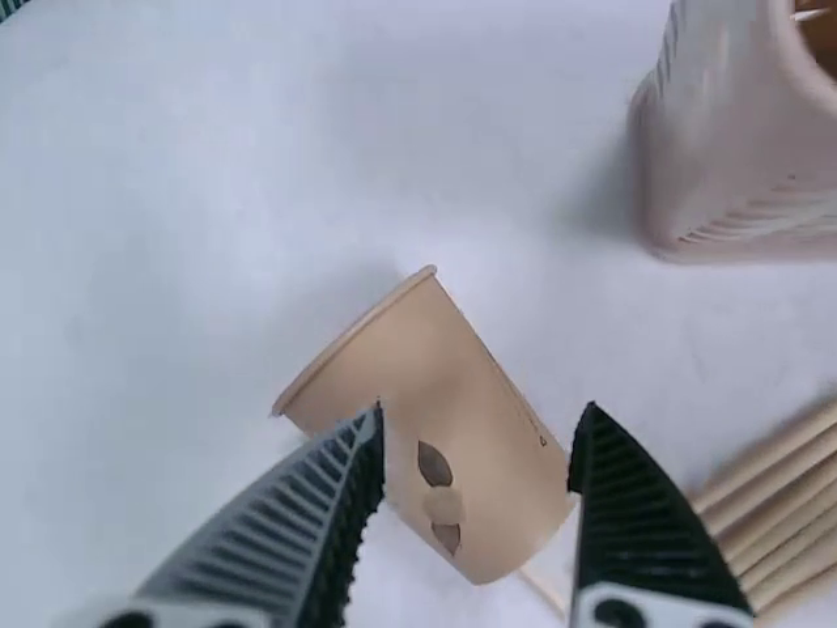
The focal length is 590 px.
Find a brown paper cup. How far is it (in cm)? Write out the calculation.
Pixel: (475, 465)
Endpoints: (347, 332), (539, 548)
Size in pixels = sqrt((539 - 347)^2 + (548 - 332)^2) = 289 px
Real size ≈ 8.6 cm
Distance from the camera = focal length * real size / size in pixels = 590 * 8.6 / 289 = 17.6 cm
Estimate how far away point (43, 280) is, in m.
0.292
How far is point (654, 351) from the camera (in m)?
0.218
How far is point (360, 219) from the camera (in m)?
0.249
